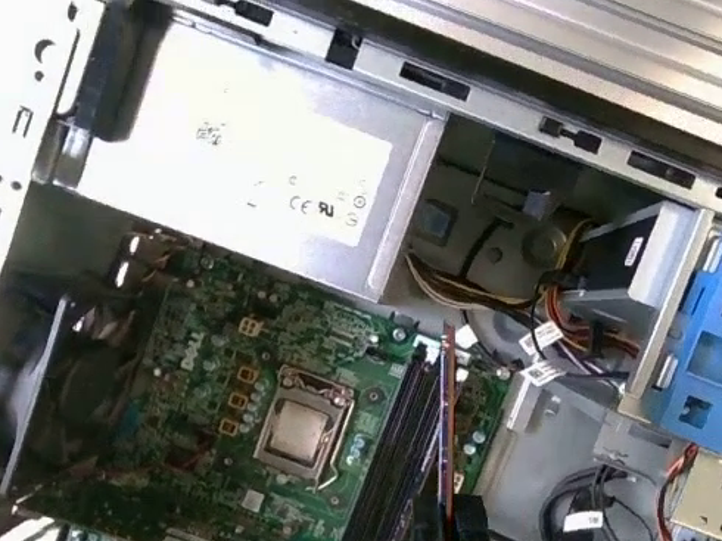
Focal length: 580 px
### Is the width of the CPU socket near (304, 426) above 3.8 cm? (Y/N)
Y

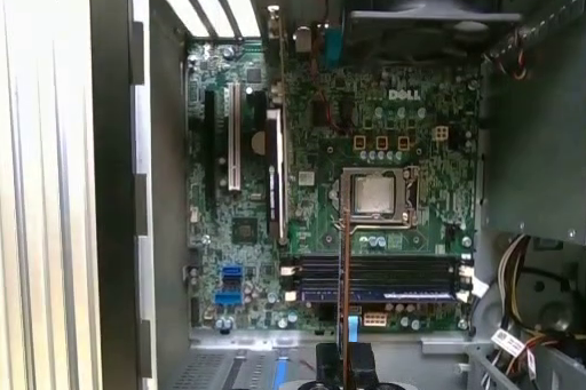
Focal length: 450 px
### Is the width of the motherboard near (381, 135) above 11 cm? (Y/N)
Y

